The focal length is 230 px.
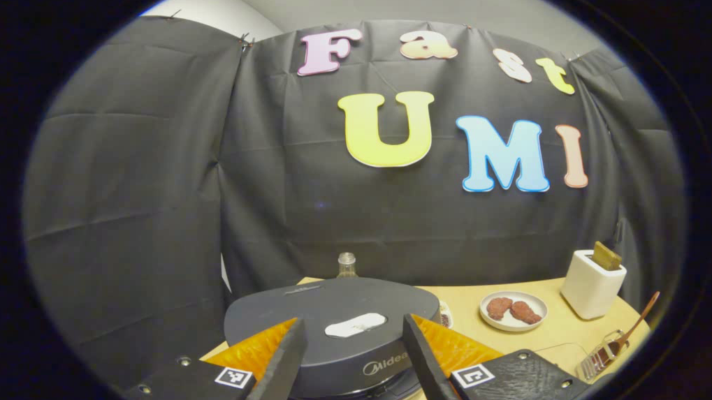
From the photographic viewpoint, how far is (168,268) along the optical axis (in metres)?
0.539

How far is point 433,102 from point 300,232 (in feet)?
2.445

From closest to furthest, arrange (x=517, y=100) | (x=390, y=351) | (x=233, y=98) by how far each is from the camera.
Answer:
(x=390, y=351) < (x=517, y=100) < (x=233, y=98)

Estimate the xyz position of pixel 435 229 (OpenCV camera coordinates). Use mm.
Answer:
(274, 111, 725)

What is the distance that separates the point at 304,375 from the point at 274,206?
79.1 cm

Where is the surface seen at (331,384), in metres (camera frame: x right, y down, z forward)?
(-0.016, 0.139, 0.099)

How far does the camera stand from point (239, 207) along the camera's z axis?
2.782 ft

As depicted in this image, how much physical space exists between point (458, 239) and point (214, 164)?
3.362ft

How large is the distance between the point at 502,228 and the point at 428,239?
28.7 cm

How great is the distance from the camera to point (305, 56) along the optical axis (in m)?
0.824

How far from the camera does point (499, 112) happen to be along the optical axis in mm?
669

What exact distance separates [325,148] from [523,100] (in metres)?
0.860

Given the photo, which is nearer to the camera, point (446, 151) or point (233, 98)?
point (446, 151)

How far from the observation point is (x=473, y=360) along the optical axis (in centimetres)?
6.9

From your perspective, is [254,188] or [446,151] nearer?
[446,151]

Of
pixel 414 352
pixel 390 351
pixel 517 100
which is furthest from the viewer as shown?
pixel 517 100

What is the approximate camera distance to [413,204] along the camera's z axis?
0.739m

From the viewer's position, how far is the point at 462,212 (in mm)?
706

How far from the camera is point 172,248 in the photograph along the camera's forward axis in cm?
57.5

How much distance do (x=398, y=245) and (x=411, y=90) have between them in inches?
25.88

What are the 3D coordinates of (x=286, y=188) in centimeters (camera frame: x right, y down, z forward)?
(-26.5, -5.1, 81.8)

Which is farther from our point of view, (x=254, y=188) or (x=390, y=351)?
(x=254, y=188)

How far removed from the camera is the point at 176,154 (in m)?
0.623
